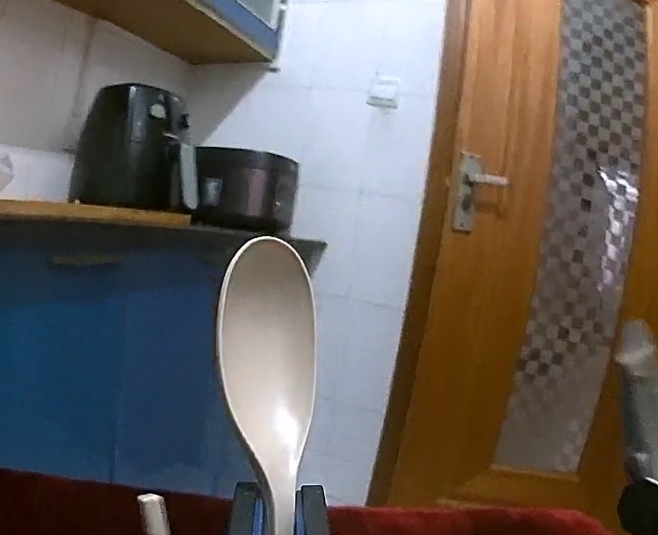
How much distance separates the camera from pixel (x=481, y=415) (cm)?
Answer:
124.0 cm from the camera.
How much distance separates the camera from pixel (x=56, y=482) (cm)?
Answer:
34.4 cm from the camera.
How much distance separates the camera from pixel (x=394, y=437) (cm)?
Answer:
133.4 cm from the camera.
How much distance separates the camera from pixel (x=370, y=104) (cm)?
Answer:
149.2 cm from the camera.
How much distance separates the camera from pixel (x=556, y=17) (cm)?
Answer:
118.4 cm from the camera.
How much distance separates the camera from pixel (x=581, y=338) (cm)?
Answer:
122.7 cm from the camera.
